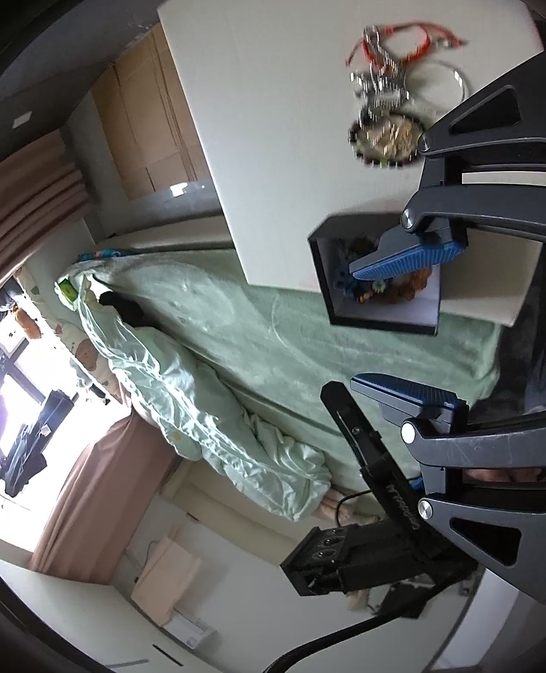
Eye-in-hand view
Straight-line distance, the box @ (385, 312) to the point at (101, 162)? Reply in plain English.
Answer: It's about 1472 mm.
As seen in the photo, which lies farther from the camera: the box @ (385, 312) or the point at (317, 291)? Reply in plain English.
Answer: It's the point at (317, 291).
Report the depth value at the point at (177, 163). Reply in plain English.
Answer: 787 mm or so.
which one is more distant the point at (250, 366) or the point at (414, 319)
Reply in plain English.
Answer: The more distant is the point at (250, 366).
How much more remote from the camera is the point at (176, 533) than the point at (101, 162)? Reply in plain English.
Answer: Around 942 mm deeper.
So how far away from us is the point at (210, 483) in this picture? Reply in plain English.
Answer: 2111 mm or so.
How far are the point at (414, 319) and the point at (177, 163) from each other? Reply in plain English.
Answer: My estimate is 963 mm.
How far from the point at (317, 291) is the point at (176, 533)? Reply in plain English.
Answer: Just about 2623 mm.
